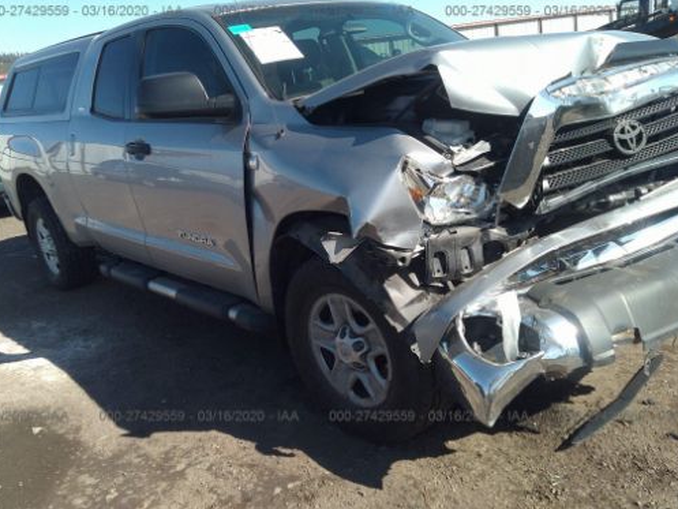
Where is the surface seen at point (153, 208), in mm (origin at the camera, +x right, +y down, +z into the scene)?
(-1126, -281, 4086)

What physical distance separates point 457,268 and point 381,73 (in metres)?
0.83

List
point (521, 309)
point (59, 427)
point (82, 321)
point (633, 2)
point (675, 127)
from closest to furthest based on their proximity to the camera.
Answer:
point (521, 309)
point (675, 127)
point (59, 427)
point (82, 321)
point (633, 2)

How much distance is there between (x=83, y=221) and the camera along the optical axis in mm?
5150

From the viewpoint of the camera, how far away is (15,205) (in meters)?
6.41

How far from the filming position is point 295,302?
10.4 ft

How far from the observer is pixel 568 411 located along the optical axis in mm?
3168

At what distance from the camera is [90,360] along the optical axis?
4547 millimetres

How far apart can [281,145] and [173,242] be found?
1.27 m

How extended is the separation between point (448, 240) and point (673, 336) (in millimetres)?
1020

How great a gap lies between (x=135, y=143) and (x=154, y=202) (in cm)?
37

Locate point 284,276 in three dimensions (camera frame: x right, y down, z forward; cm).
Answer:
(-27, 11, 337)

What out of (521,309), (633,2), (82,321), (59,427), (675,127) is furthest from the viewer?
(633,2)

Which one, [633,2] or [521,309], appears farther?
[633,2]

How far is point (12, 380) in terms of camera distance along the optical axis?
14.5 ft

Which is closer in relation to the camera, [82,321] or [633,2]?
[82,321]

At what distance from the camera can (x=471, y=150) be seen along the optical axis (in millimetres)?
2678

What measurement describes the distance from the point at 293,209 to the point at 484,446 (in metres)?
1.34

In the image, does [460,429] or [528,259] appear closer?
[528,259]

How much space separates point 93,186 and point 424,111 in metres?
2.81

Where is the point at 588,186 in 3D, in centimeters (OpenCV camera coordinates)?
(101, -28, 278)

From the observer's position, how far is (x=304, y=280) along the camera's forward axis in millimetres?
3080

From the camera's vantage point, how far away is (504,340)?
2.43 meters
